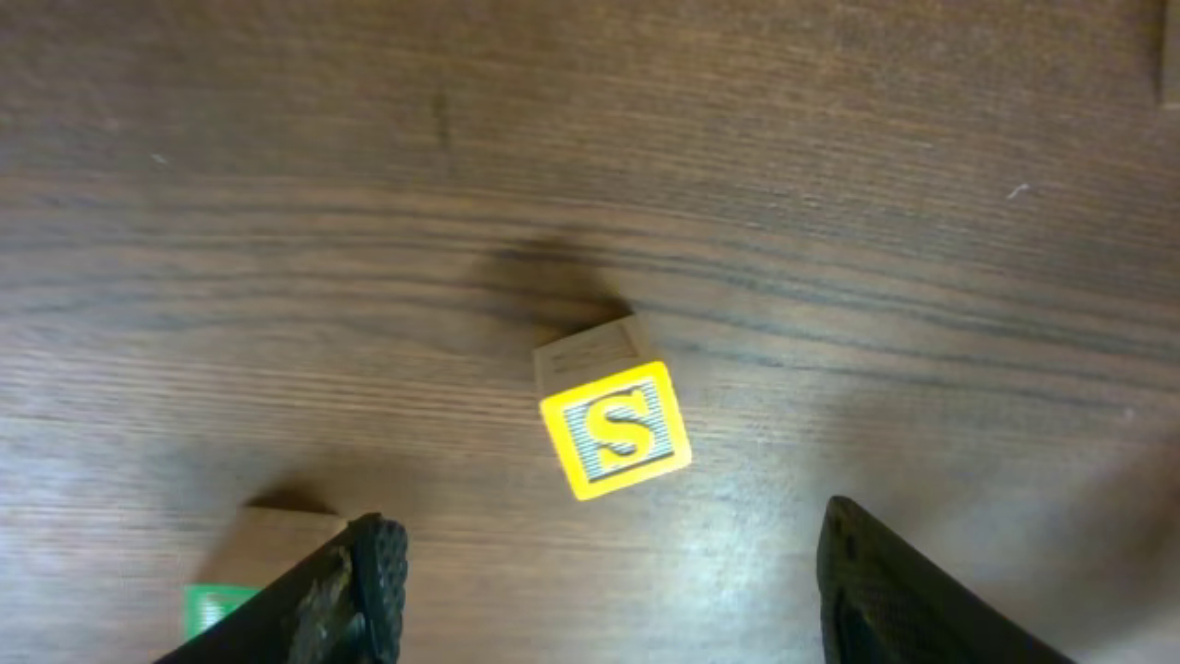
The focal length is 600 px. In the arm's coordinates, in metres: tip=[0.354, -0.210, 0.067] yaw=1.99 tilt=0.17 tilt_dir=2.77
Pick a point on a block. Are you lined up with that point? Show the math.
Block: at (603, 379)
Going straight down, the gripper lands at: (562, 416)
Offset right in the picture ≈ 0.010 m
Offset up in the picture ≈ 0.009 m
Picture right, in the arm's axes = (cos(yaw), sin(yaw)) = (cos(1.99), sin(1.99)) = (-0.407, 0.913)
Picture up, in the arm's axes = (-sin(yaw), cos(yaw)) = (-0.913, -0.407)
Move = offset right · picture right + offset up · picture up = 0.010 · (-0.407, 0.913) + 0.009 · (-0.913, -0.407) = (-0.012, 0.005) m
New position = tip + move = (0.354, -0.210) + (-0.012, 0.005) = (0.342, -0.205) m
Distance to move = √((-0.012)² + 0.005²) = 0.013 m
Lined up (within 0.02 m)? 0.013 < 0.02, so yes
